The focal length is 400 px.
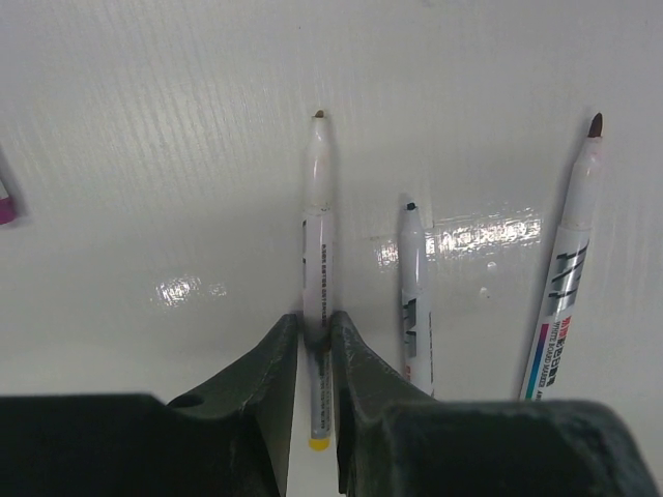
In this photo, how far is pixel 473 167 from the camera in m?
0.13

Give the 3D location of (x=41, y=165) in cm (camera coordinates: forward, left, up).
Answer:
(12.6, 9.3, 2.7)

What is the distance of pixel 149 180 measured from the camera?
0.13 m

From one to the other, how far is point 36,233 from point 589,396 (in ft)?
0.72

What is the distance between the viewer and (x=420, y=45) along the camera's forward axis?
114 millimetres

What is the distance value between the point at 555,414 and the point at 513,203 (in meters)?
0.11

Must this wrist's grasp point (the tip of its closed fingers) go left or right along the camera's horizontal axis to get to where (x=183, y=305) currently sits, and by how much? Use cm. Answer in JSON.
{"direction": "left", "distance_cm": 4.7}

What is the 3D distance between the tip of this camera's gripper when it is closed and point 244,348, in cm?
3.0

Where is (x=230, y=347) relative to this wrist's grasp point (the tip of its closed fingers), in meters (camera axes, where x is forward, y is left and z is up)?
(0.005, 0.032, -0.011)

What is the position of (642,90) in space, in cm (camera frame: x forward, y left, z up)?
(11.9, -9.1, 4.8)

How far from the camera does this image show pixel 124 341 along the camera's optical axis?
152mm

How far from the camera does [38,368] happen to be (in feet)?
0.51

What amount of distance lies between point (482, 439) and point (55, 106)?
0.465 ft

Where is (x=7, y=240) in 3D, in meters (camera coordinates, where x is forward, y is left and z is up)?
(0.135, 0.112, 0.004)

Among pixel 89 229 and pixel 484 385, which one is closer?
pixel 89 229

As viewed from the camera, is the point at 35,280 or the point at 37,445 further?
the point at 35,280

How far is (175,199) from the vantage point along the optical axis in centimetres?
13.0

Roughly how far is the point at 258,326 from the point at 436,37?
0.366 ft

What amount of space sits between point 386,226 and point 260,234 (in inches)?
1.67

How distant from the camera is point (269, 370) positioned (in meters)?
0.09

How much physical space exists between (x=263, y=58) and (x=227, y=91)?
0.047 feet

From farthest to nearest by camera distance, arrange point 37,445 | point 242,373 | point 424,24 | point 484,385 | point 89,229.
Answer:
1. point 484,385
2. point 89,229
3. point 424,24
4. point 242,373
5. point 37,445

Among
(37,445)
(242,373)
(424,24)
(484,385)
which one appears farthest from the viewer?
(484,385)

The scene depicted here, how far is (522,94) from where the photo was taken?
0.12 meters

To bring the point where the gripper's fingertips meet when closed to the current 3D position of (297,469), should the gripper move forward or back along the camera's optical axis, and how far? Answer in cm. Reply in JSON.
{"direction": "forward", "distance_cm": 3.2}

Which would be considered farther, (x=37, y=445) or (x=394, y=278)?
(x=394, y=278)

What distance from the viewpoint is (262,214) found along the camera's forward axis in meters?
0.13
